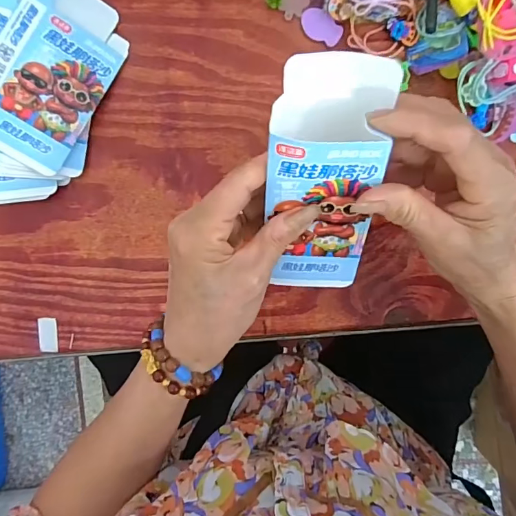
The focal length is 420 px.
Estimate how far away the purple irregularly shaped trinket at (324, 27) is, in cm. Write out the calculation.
Edge pixels: (303, 11), (337, 43)
True size ≈ 3.9 cm
Size in the image = √((337 - 303)² + (43 - 11)²) = 47 px
Depth = focal length · true size / size in the image = 420 · 3.9 / 47 = 34.9 cm
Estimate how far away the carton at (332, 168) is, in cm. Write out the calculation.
Edge pixels: (343, 51), (307, 287)
True size ≈ 14.4 cm
Size in the image = √((343 - 307)² + (287 - 51)²) = 239 px
Depth = focal length · true size / size in the image = 420 · 14.4 / 239 = 25.3 cm
